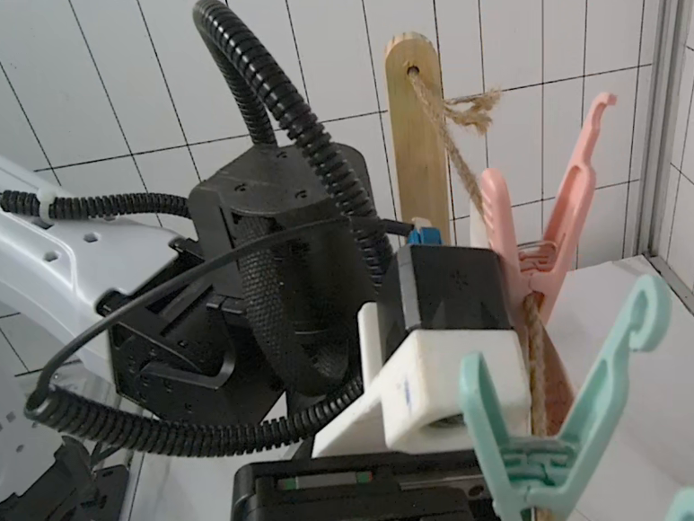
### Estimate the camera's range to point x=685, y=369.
669 millimeters

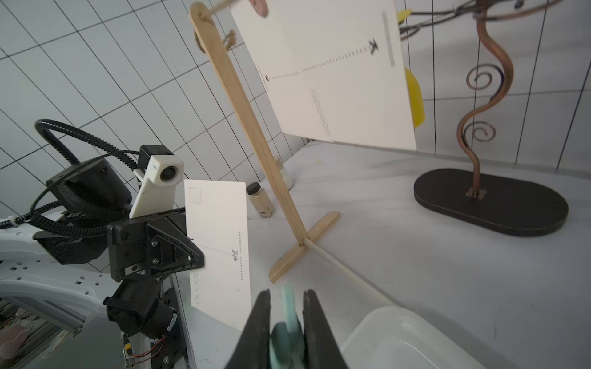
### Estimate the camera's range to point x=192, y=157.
720 millimeters

